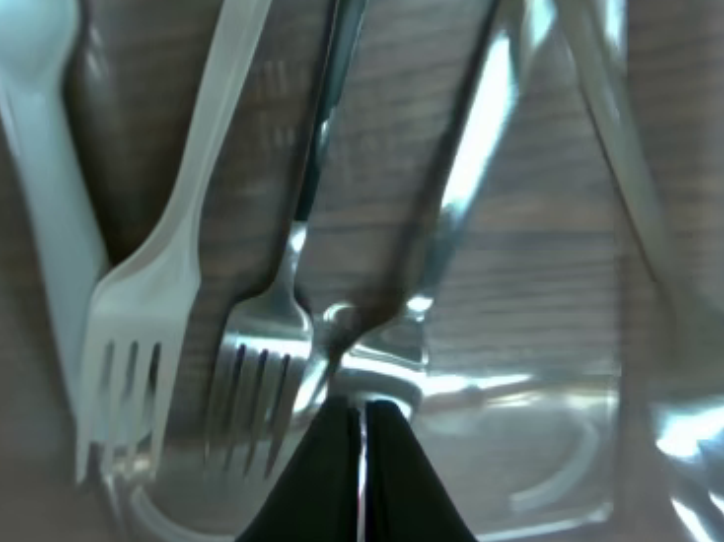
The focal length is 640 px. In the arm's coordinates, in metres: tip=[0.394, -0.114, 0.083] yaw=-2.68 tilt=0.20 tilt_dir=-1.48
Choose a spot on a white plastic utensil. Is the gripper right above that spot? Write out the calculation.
White plastic utensil: pixel (144, 294)
Going straight down, the gripper lands at: (336, 236)
Gap right in the image ≈ -0.054 m
Gap up in the image ≈ -0.017 m
Image right, in the arm's axes = (cos(yaw), sin(yaw)) = (cos(-2.68), sin(-2.68)) = (-0.895, -0.445)
Image up, in the arm's axes = (-sin(yaw), cos(yaw)) = (0.445, -0.895)
Move = gap right * image right + gap up * image up = -0.054 * (-0.895, -0.445) + (-0.017) * (0.445, -0.895) = (0.041, 0.039) m
Target = tip + move = (0.394, -0.114) + (0.041, 0.039) = (0.435, -0.075) m
Length of the move = sqrt(0.041^2 + 0.039^2) = 0.057 m
Lined up (within 0.02 m)? 0.057 >= 0.02, so no
